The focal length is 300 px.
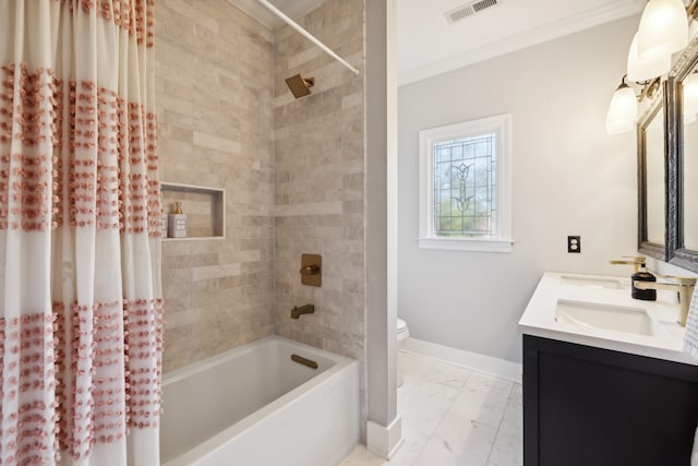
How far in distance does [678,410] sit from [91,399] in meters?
1.76

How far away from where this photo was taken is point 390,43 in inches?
61.6

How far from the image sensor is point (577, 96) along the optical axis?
211 cm

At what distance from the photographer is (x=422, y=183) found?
2.77m

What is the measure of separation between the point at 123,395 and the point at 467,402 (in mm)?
2044

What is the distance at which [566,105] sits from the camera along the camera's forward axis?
215cm

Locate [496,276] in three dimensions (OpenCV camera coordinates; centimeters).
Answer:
(119, 35, 242)

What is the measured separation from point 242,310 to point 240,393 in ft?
1.52

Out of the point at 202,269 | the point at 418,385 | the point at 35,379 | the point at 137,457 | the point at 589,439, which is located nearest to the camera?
the point at 35,379

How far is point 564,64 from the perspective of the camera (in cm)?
216

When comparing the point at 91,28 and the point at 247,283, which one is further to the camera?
the point at 247,283

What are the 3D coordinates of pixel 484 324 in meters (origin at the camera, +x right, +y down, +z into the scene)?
(1.12, 0.76, 2.47)

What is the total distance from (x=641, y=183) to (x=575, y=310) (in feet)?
3.43

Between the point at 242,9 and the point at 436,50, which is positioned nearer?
the point at 242,9

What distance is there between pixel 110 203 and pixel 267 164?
4.07 feet

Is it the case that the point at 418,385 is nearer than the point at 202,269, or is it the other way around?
the point at 202,269

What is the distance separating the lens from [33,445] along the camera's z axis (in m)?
0.72

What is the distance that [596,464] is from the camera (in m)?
1.10

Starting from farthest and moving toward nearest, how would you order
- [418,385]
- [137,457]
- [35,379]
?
[418,385] → [137,457] → [35,379]

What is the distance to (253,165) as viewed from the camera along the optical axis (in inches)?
75.3

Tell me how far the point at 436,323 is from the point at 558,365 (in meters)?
1.59

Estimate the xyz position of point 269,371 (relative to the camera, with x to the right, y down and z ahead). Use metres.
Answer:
(-0.50, 0.87, 1.88)

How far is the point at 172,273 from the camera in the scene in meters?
1.54
